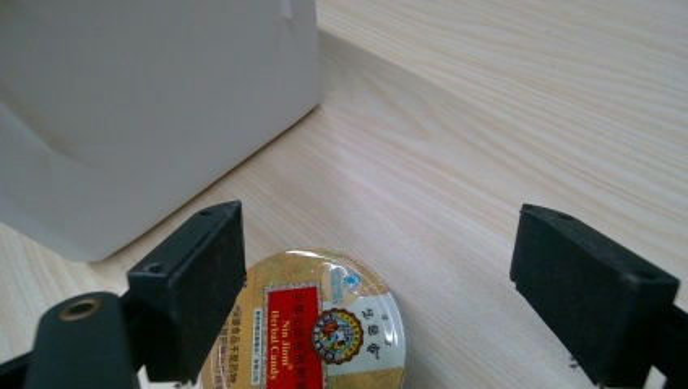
Q1. please estimate depth for the spot at (432, 344)
Measure in cm.
A1. 14 cm

Q2. quick q: the spot at (262, 169) farther from cam than the spot at (213, 365)? (yes/no)
A2. yes

Q3. Which object, the spot at (518, 355) or the spot at (565, 161), has more distance to the camera?
A3. the spot at (565, 161)

Q4. If you measured straight from the spot at (432, 344) to the spot at (262, 169) with a ruler, what would you get? Measure in cm.
A4. 12 cm

